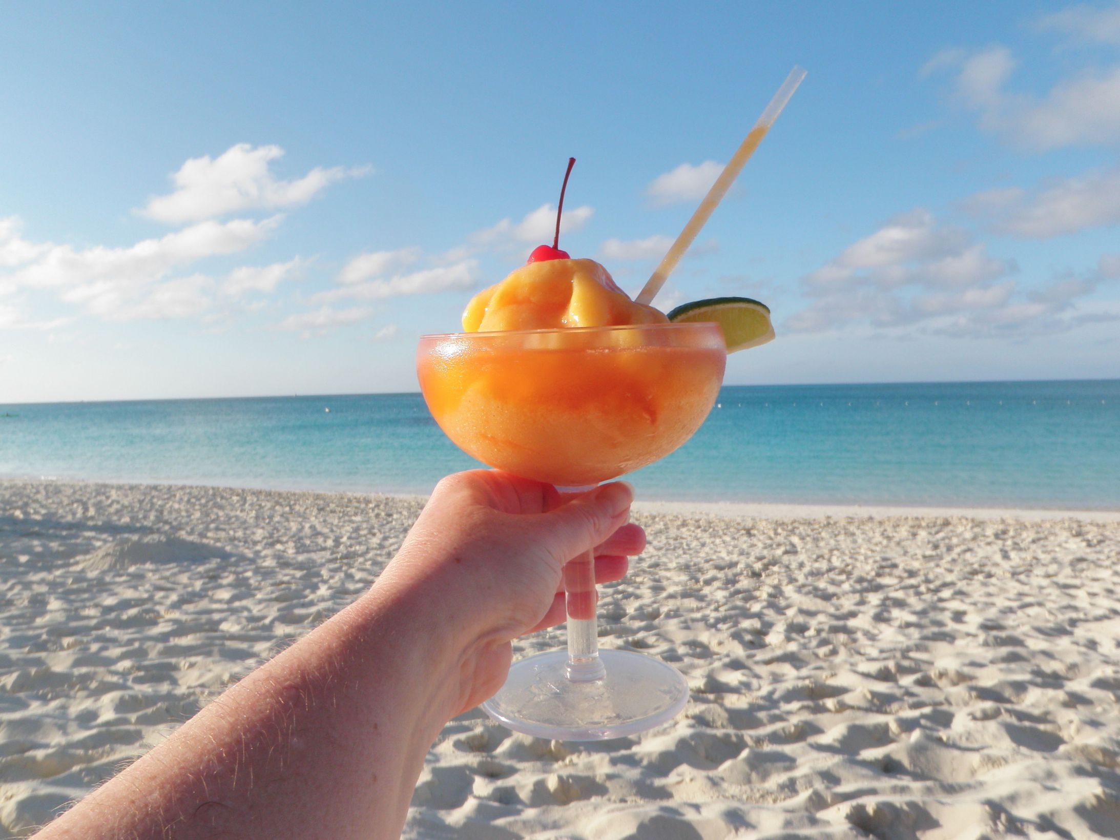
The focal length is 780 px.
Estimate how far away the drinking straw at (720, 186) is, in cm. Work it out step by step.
Edge pixels: (801, 67), (641, 304)
Physical span ≈ 10.2 cm
Span in pixels = √((801 − 641)² + (304 − 67)²) = 286 px
Depth = focal length × physical span ÷ span in pixels = 780 × 10.2 ÷ 286 = 27.8 cm
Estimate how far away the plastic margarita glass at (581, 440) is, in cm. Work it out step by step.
Edge pixels: (576, 327), (576, 740)
Physical span ≈ 14.6 cm
Span in pixels = 740 − 327 = 413 px
Depth = focal length × physical span ÷ span in pixels = 780 × 14.6 ÷ 413 = 27.6 cm
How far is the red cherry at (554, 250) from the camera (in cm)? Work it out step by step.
Edge pixels: (572, 157), (527, 264)
Physical span ≈ 4.2 cm
Span in pixels = √((572 − 527)² + (264 − 157)²) = 116 px
Depth = focal length × physical span ÷ span in pixels = 780 × 4.2 ÷ 116 = 28.2 cm
